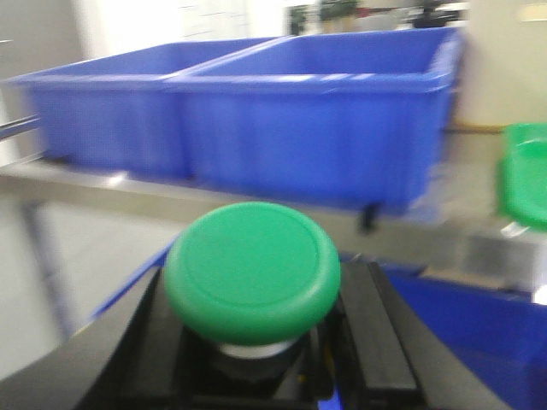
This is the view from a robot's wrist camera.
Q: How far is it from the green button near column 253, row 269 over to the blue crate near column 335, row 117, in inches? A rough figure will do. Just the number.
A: 18
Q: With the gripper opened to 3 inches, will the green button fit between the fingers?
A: yes
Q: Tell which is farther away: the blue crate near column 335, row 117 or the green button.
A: blue crate
